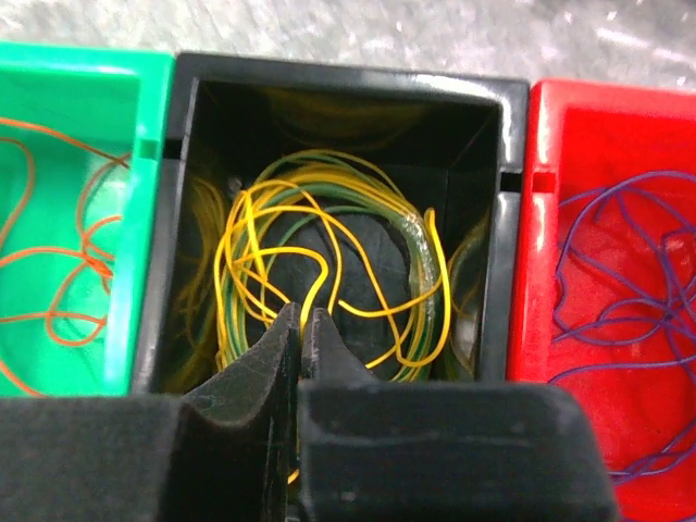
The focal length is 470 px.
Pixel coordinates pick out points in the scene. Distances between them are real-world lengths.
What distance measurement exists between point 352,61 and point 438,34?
0.045m

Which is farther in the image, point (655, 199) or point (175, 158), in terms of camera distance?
point (655, 199)

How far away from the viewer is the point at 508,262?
151 mm

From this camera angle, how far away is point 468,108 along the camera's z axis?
6.24 inches

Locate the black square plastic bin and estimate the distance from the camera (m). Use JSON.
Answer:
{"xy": [346, 82], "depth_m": 0.157}

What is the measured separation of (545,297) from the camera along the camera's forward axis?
0.148 meters

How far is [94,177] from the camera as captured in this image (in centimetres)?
23.0

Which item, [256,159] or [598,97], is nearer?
[598,97]

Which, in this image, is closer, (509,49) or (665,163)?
(665,163)

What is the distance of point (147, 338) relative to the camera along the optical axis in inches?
5.95

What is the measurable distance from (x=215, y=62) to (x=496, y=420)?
15.8 centimetres

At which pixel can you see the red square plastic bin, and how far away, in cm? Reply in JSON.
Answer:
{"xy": [618, 143], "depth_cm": 17.1}

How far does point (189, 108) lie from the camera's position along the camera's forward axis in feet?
0.514

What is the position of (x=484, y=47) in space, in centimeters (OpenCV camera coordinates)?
(6.8, -10.7, 23.9)

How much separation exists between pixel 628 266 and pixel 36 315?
286 mm

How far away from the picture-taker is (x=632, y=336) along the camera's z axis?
222 millimetres

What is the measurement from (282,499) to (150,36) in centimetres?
25.1

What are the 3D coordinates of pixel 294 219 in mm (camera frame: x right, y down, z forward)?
(-26, -20, 223)

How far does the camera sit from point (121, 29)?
244mm
